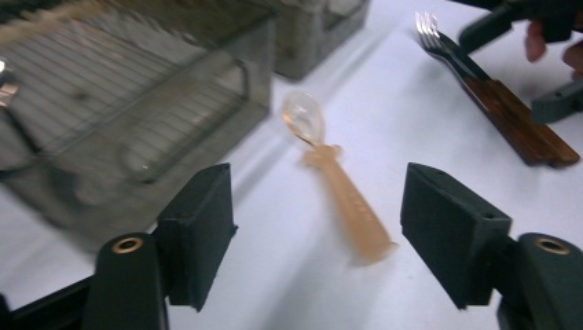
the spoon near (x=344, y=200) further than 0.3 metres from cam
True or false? false
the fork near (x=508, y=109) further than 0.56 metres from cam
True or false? false
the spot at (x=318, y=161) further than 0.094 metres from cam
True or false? true
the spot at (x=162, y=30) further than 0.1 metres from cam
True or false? true
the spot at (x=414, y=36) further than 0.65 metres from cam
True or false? false
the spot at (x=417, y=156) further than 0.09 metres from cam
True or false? true
